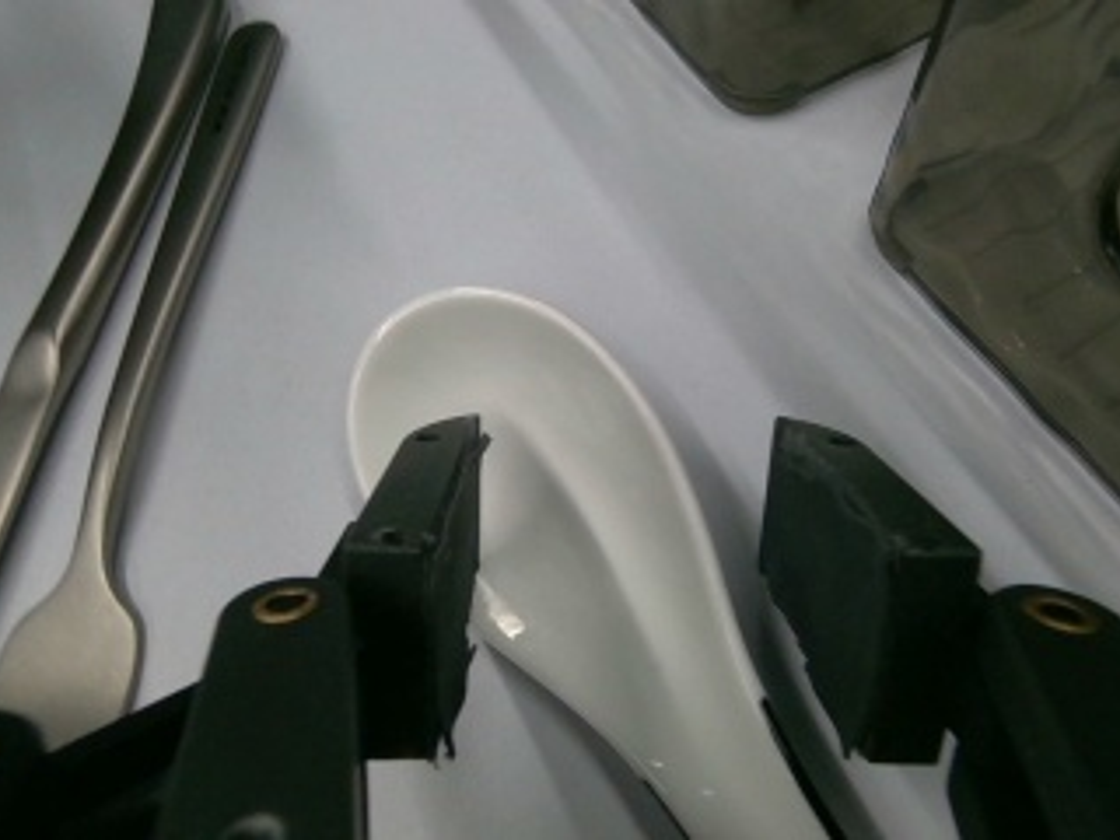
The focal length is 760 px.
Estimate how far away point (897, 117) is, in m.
0.14
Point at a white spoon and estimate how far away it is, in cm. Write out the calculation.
Position in the image: (579, 509)
Edges: (508, 660), (699, 501)
Size in pixels = sqrt((699 - 508)^2 + (660 - 501)^2) = 249 px
Actual size ≈ 3.6 cm
Depth = focal length * actual size / size in pixels = 760 * 3.6 / 249 = 11.0 cm
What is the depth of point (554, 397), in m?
0.12
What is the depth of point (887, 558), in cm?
6.5
